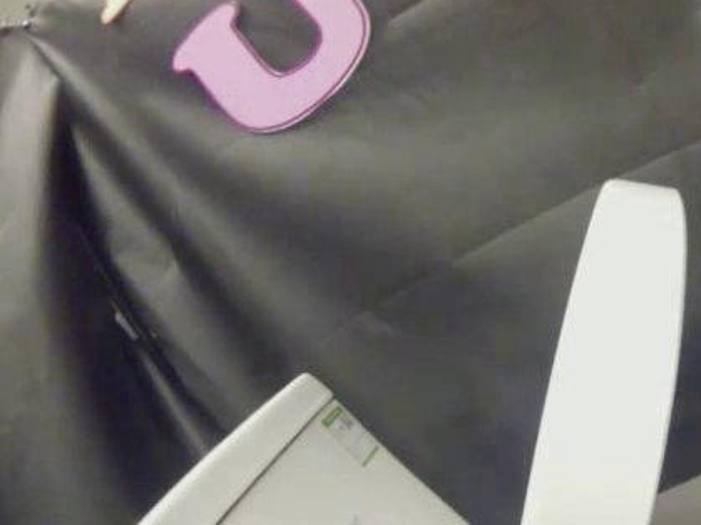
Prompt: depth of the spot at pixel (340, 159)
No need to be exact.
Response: 31 inches

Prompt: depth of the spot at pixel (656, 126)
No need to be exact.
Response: 22 inches

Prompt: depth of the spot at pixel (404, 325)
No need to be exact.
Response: 31 inches

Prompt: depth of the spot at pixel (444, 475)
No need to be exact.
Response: 32 inches

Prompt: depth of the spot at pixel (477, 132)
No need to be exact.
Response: 27 inches

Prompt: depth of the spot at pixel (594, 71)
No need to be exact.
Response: 23 inches

